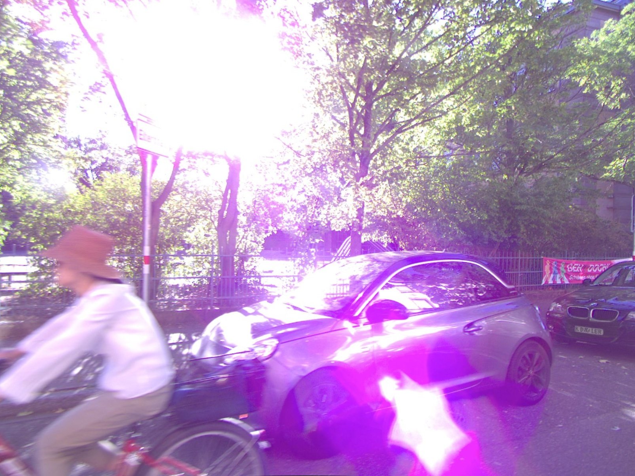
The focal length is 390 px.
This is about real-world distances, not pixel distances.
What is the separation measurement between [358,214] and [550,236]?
6.52 metres

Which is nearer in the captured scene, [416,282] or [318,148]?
[416,282]

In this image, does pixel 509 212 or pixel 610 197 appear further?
pixel 610 197

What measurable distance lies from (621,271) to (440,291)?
5.35 metres

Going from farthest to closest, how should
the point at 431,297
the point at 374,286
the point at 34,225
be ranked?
the point at 34,225, the point at 431,297, the point at 374,286

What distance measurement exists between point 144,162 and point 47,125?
35.5 ft

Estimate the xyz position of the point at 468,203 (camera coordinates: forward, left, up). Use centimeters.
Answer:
(1097, -419, 93)

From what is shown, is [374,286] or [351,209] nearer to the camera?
[374,286]

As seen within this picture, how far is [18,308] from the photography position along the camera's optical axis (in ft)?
18.9

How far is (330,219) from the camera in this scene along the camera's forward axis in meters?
9.46

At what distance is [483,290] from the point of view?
408 cm

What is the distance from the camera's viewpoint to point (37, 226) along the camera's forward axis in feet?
26.0

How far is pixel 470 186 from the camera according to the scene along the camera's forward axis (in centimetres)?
950

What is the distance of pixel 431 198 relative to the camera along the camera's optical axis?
32.9 feet

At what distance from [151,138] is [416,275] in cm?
326

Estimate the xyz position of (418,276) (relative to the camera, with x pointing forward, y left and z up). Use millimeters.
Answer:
(3868, -998, -367)

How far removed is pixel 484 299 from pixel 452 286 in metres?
1.03

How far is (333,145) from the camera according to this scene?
779 centimetres

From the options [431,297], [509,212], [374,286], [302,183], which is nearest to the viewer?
[374,286]

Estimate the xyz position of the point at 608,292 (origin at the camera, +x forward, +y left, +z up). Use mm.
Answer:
(5937, -4336, -784)

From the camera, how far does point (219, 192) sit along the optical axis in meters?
9.52

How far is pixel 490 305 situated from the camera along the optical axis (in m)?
3.69

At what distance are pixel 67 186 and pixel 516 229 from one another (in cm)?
1102
